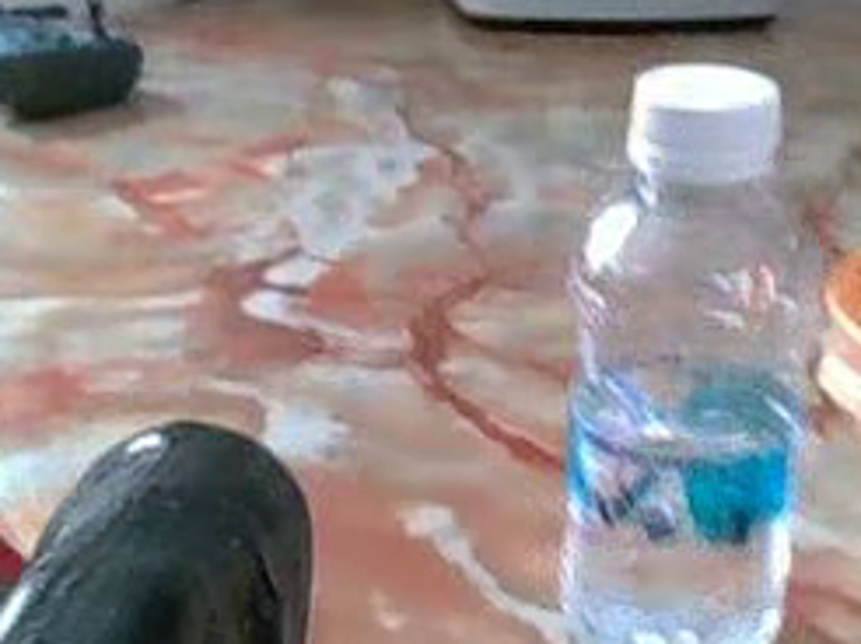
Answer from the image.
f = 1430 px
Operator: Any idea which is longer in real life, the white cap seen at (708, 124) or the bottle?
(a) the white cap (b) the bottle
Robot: (b) the bottle
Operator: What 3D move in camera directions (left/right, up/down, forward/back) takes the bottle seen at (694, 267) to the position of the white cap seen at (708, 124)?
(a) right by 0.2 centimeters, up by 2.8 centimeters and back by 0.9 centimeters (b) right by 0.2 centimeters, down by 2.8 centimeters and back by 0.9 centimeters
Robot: (a) right by 0.2 centimeters, up by 2.8 centimeters and back by 0.9 centimeters
